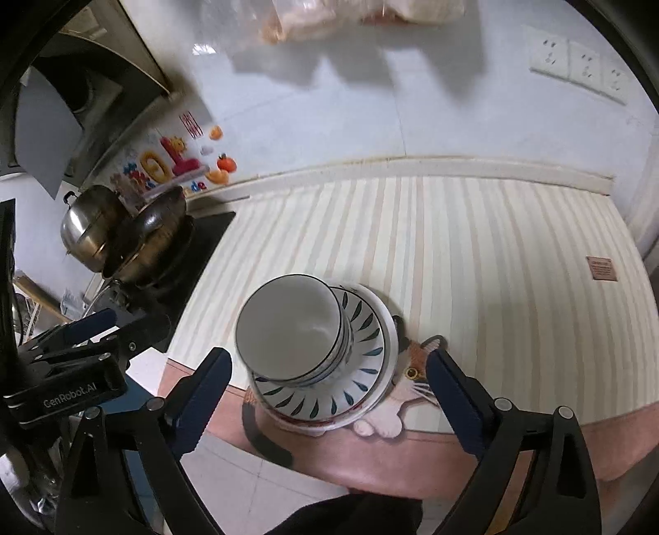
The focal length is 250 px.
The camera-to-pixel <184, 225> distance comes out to 20.8 inches.
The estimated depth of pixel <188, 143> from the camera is 20.6 inches.
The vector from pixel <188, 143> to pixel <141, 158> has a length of 9.6 inches.
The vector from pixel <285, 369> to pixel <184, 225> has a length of 18.7 inches.
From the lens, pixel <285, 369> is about 9.3 inches away.
